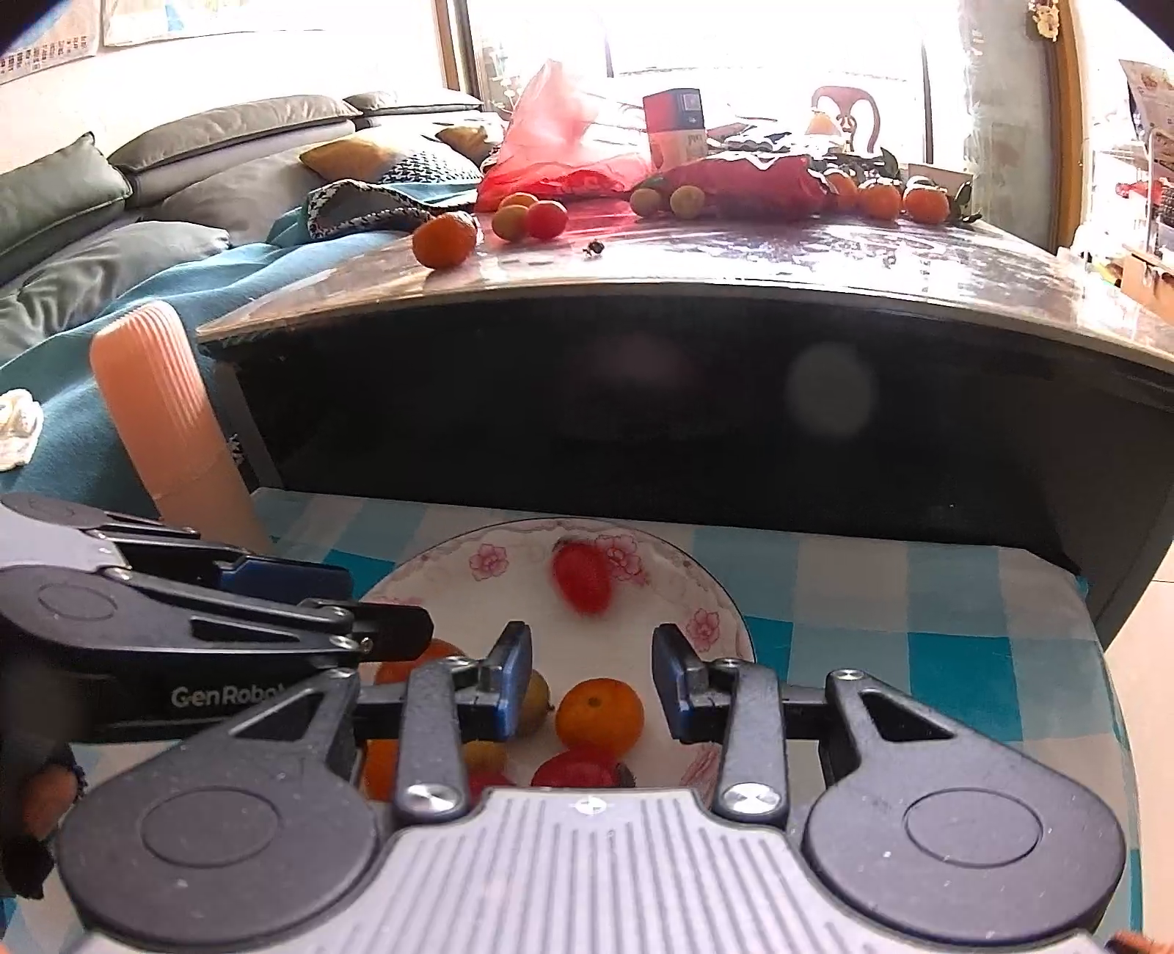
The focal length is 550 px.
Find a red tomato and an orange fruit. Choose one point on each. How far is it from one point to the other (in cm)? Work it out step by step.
Red tomato: pixel (580, 564), depth: about 25.7 cm
Orange fruit: pixel (601, 713), depth: about 18.7 cm
Gap across the image: about 4.8 cm
Depth gap = 25.7 - 18.7 = 7.0 cm
Straight-line distance = sqrt(gap across the image^2 + depth gap^2) = sqrt(4.8^2 + 7.0^2) = 8.5 cm
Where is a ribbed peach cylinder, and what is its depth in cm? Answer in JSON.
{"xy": [148, 379], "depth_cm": 20.7}
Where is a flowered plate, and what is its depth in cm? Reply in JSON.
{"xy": [486, 577], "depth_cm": 27.2}
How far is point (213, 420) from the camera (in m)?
0.258
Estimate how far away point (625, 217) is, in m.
0.403
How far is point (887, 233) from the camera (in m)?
0.309
